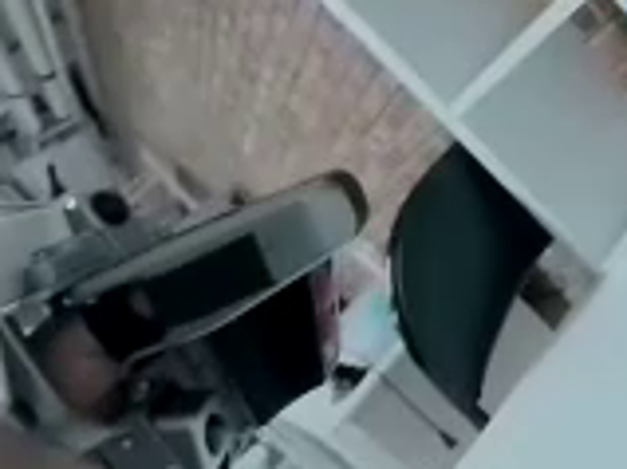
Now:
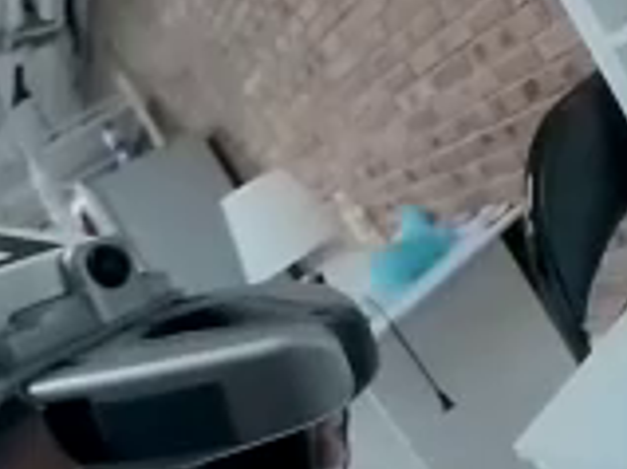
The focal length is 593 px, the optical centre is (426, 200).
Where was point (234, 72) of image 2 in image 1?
[232, 136]
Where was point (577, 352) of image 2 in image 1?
[478, 426]
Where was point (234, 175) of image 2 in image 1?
hidden
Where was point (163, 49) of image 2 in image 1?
[170, 123]
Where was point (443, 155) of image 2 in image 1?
hidden
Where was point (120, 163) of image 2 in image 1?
hidden
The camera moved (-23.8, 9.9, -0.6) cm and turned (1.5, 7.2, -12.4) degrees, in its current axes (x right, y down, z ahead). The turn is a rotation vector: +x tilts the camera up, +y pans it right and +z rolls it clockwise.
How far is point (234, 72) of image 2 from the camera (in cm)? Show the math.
In image 1: (232, 136)
Lens distortion: too large to triangulate
Estimated depth ~ 205.5 cm
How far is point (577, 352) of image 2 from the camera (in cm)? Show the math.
In image 1: (478, 426)
Lens distortion: too large to triangulate
Estimated depth ~ 62.6 cm
